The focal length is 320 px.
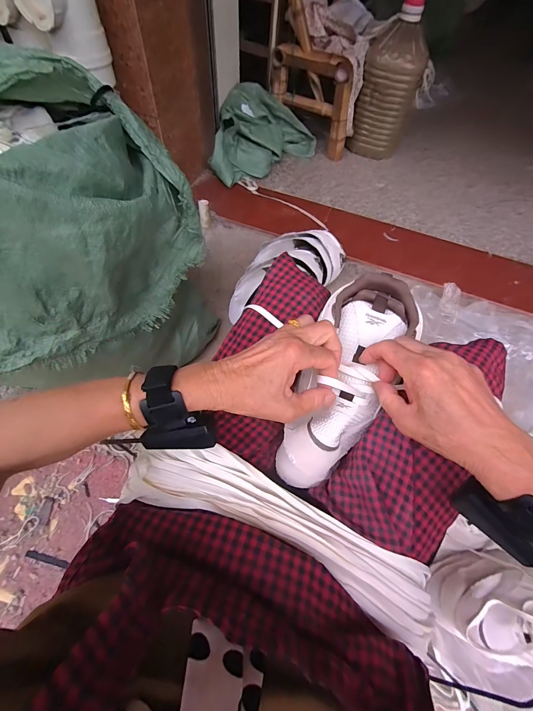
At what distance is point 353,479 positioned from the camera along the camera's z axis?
1.161 feet

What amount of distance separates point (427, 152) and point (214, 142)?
815 mm

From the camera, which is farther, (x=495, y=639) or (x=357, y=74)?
(x=357, y=74)

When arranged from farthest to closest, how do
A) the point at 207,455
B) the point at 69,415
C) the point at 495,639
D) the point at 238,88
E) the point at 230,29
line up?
the point at 238,88, the point at 230,29, the point at 495,639, the point at 207,455, the point at 69,415

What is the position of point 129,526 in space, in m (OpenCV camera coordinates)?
(-0.124, 0.154, 0.289)

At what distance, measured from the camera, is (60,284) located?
491 millimetres

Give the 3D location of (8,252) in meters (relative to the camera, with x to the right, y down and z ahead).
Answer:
(-0.344, -0.137, 0.425)

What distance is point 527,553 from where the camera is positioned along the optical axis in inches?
9.94

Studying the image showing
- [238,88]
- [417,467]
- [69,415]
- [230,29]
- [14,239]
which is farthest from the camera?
[238,88]

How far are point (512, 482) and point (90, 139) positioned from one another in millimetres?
639

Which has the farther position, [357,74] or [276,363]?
[357,74]

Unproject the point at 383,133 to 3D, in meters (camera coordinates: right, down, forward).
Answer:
(0.424, -0.802, 1.155)

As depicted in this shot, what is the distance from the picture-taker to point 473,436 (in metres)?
0.245

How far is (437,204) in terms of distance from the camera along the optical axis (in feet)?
3.607

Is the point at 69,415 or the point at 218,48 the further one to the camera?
the point at 218,48

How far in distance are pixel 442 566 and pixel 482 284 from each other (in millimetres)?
733

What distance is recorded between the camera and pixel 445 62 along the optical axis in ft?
5.126

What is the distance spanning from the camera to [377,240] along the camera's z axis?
99.7 cm

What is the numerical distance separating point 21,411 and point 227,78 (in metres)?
1.310

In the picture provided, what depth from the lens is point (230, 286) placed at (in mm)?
972

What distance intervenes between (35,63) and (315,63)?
35.70 inches

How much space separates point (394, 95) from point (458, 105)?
726 mm

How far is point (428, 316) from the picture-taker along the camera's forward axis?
865 millimetres
